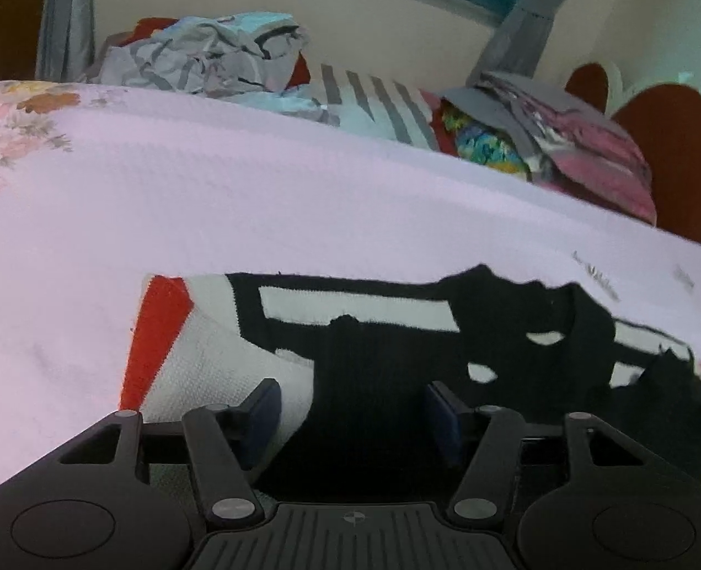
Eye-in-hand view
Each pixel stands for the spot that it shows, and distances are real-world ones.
**Question:** From the spot at column 420, row 38, how far is the spot at column 668, row 302?
**Answer:** 153.9 cm

**Question:** How far off is the spot at column 54, row 104 from the spot at column 257, row 336?
**Answer:** 29.8 cm

**Question:** Can you tell how far the spot at column 54, row 104 is from the camera?
**Answer:** 26.5 cm

**Question:** Can you tell how far the spot at column 362, row 284 is from the camera?
**Answer:** 22.6 cm

